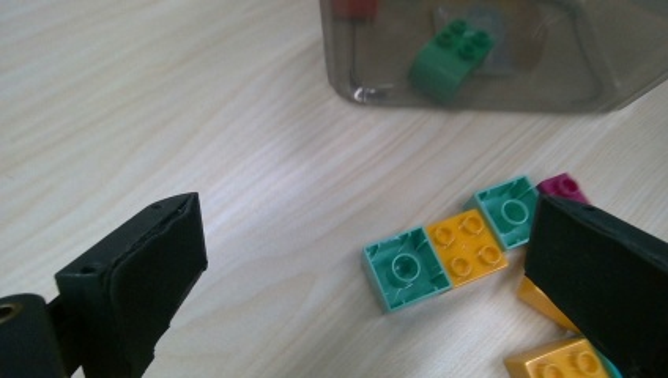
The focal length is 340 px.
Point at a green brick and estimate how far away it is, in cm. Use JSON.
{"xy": [452, 59], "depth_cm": 21.2}
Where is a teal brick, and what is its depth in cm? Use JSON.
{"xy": [402, 268], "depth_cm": 16.2}
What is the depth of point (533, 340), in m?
0.166
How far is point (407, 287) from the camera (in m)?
0.158
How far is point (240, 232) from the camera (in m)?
0.188
